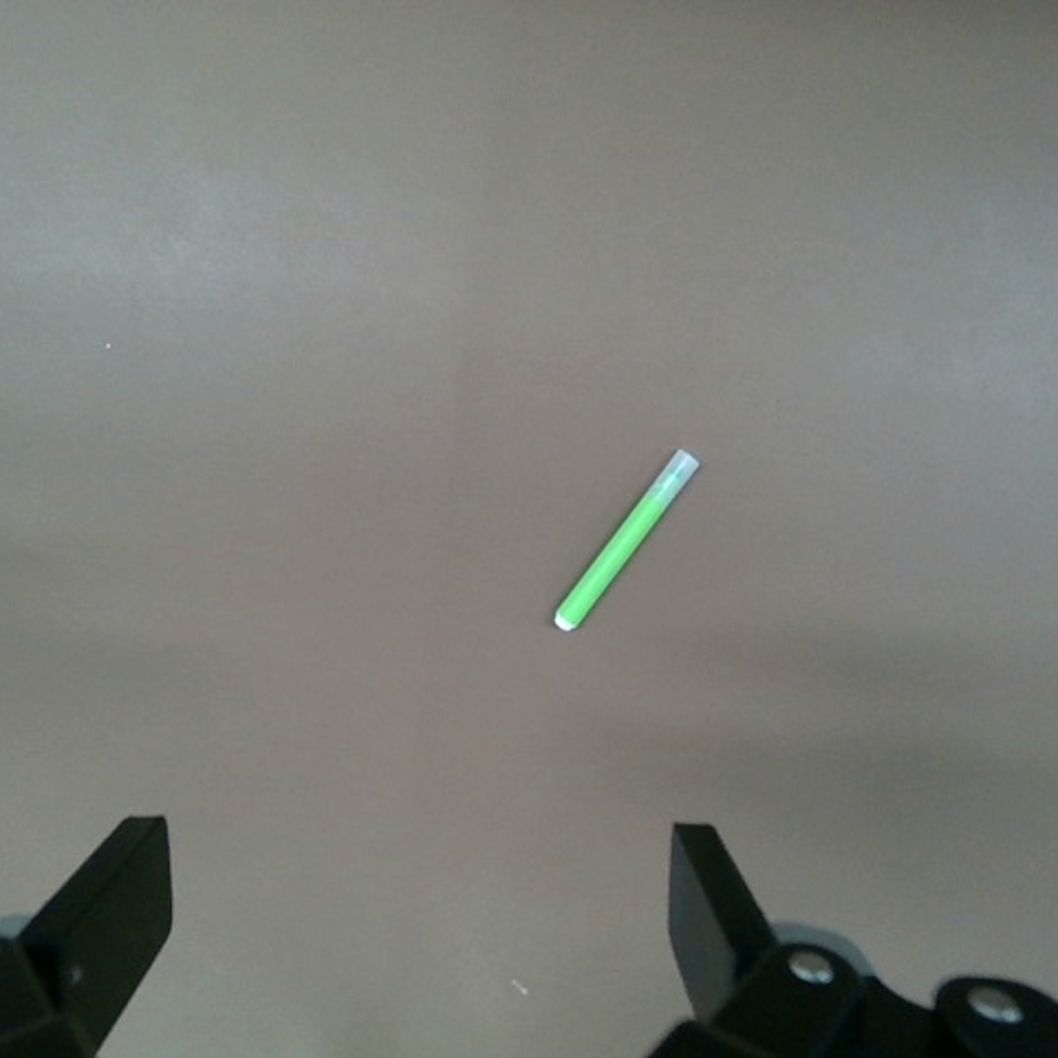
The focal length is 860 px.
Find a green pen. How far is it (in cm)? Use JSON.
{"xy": [629, 545], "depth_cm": 52.6}
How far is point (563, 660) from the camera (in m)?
0.547
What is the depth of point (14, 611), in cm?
56.5
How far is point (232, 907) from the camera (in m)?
0.589
